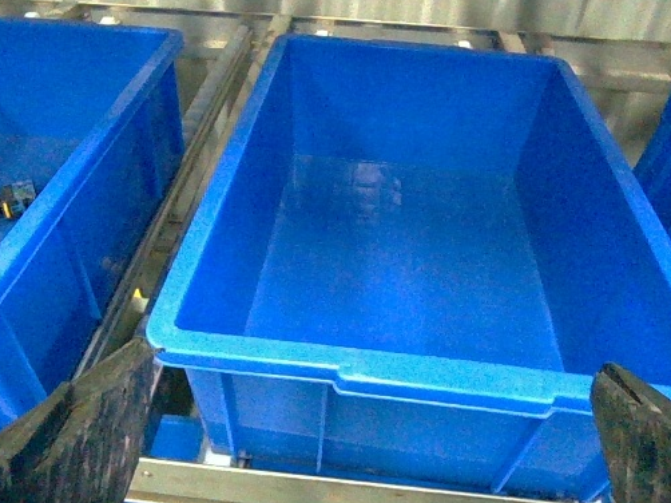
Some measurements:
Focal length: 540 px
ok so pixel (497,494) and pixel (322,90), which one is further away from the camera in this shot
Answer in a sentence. Pixel (322,90) lies farther out.
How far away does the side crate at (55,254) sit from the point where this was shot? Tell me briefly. Close to 16.3 in.
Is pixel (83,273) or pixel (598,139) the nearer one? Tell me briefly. Going with pixel (83,273).
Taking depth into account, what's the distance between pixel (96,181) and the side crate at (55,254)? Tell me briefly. Straight line: 3.6 in.
